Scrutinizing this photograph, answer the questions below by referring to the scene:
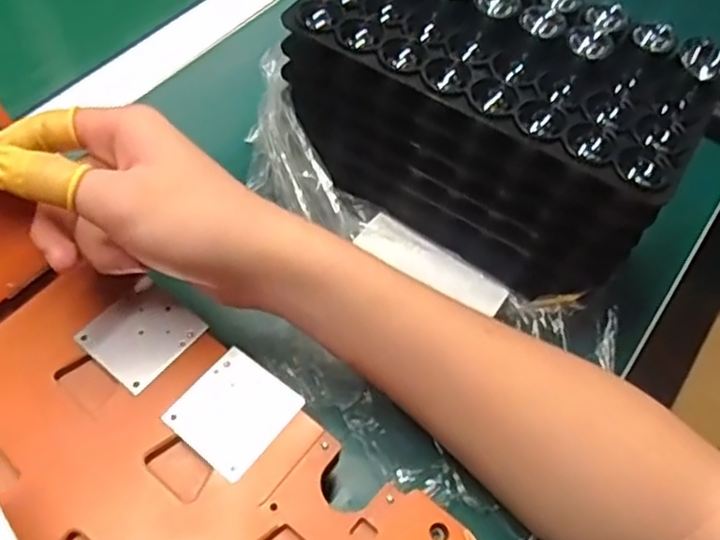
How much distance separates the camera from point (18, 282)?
31.3 cm

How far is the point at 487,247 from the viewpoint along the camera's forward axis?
0.37 meters

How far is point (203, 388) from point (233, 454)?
0.112 ft

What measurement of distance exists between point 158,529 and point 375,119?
214 millimetres

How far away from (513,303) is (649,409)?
8.3cm

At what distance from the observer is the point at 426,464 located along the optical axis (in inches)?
12.82

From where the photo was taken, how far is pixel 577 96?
0.31m

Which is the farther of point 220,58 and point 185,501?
point 220,58

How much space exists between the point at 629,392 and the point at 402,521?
11.6 centimetres

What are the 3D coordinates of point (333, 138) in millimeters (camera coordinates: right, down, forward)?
(-14, -71, 362)

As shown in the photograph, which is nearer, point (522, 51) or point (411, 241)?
point (522, 51)

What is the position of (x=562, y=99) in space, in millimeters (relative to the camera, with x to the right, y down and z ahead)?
(92, -77, 309)

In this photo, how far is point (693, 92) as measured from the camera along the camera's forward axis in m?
0.31

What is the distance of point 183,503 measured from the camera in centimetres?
28.3

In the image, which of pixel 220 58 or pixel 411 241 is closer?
pixel 411 241

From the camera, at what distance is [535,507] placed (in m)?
0.30

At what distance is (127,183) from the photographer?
0.851 ft

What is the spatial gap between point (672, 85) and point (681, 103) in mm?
11

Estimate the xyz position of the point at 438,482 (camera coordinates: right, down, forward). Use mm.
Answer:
(37, 101, 324)

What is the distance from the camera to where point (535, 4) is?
1.066 feet

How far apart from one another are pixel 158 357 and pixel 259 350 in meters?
0.06

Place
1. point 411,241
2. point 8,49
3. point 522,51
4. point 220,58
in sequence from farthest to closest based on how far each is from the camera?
point 8,49
point 220,58
point 411,241
point 522,51

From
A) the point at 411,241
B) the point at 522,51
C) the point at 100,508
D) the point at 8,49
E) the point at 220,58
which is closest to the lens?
the point at 100,508
